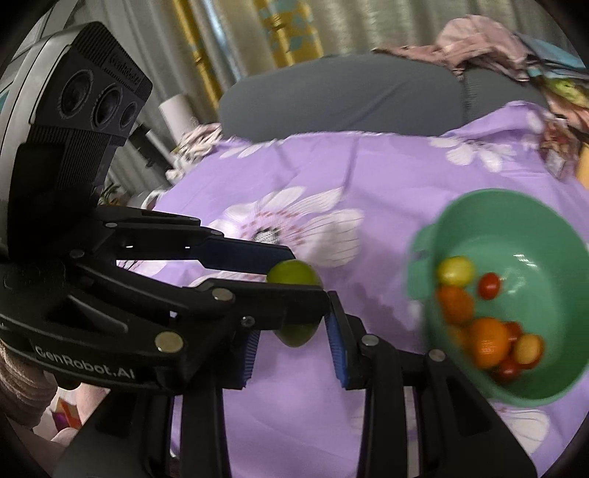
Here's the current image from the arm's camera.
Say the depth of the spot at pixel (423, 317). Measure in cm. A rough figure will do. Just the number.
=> 14
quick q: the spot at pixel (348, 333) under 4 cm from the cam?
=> No
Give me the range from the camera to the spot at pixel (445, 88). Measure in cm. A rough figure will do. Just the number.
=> 36
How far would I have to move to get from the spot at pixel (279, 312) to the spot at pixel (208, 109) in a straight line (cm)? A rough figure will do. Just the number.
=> 134
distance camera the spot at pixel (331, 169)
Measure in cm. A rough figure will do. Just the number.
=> 38
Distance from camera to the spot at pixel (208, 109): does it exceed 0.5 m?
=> Yes
